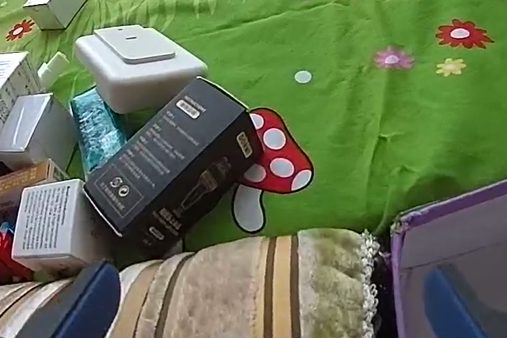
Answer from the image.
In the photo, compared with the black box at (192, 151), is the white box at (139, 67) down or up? up
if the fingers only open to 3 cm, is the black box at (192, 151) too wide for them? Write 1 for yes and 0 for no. 1
